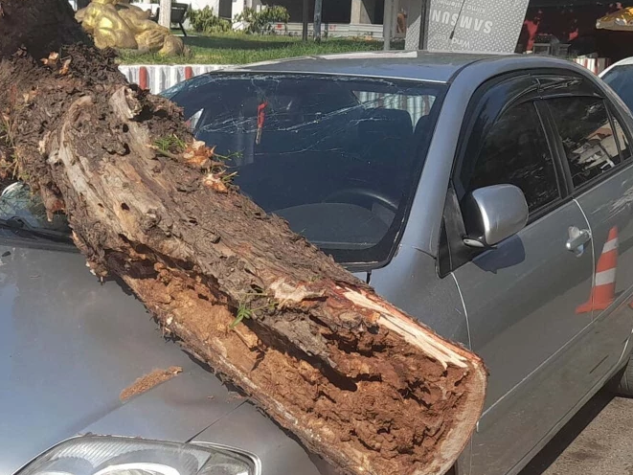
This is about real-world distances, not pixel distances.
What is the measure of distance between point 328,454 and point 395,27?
139ft

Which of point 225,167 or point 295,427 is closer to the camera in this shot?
point 295,427

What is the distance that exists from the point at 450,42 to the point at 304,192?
5.94 m

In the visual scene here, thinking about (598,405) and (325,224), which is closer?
(325,224)

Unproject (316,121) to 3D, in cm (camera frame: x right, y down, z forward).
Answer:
(0, -39, 363)

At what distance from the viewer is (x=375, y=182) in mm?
3283

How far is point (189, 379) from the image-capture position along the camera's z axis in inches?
98.7

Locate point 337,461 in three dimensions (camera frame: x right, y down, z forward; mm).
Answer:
(47, 504, 2395)

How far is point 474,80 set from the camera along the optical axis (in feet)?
12.2

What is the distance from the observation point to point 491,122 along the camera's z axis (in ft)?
12.0

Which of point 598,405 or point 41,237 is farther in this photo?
point 598,405

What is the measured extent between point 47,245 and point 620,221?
2.35 m

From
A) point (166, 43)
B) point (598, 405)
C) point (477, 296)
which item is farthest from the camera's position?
point (166, 43)

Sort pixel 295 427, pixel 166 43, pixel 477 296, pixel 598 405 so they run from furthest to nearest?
pixel 166 43, pixel 598 405, pixel 477 296, pixel 295 427

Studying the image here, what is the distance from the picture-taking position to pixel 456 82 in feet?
12.0

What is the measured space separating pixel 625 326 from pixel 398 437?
243 centimetres

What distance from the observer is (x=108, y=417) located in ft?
7.56

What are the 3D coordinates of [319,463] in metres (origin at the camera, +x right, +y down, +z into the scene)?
(0.01, 0.51, 2.42)

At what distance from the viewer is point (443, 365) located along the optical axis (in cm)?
232

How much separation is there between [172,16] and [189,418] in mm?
24517

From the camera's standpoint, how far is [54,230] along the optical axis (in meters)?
3.32

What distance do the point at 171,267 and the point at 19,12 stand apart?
49.9 inches

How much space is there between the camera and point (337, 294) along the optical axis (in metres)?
2.44
